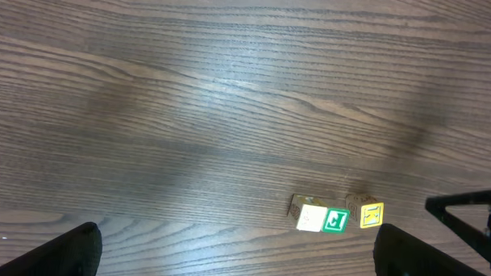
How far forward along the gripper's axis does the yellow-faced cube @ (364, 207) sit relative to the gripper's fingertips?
6.8 in.

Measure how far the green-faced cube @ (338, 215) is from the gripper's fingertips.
9.4 in.

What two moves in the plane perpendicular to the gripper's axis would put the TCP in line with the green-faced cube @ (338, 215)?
Right: 4.7 in, then down: 5.1 in.

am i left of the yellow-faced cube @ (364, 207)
Yes.

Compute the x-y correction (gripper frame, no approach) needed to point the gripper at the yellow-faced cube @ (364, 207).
Right: 6.0 in, then down: 5.0 in.

